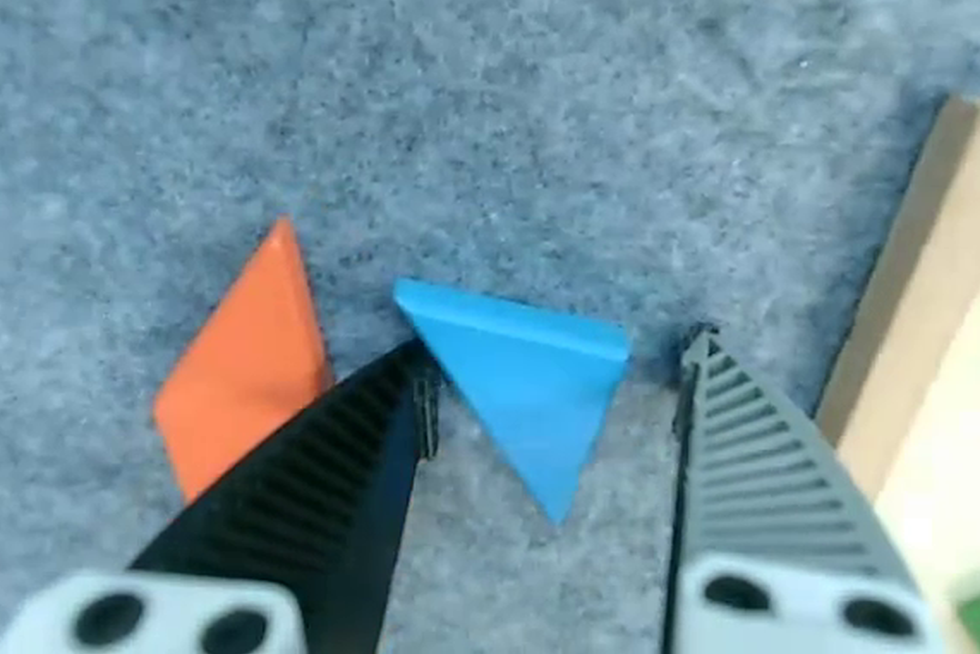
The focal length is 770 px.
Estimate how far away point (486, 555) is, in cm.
13.4
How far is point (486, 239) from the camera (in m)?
0.11
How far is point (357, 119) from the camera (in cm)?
10.3
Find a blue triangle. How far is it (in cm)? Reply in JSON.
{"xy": [520, 364], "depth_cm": 10.8}
